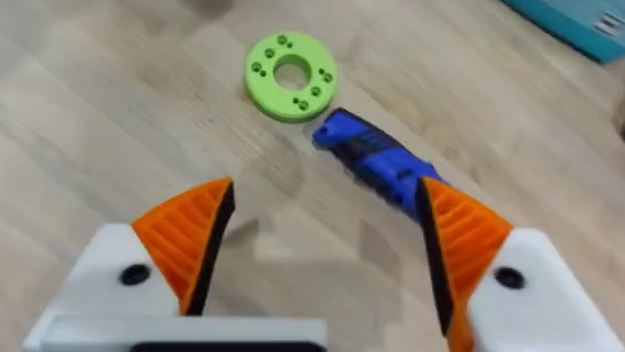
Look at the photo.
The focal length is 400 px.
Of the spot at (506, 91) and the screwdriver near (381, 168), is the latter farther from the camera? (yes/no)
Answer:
No.
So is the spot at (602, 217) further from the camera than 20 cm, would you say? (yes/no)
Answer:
Yes.
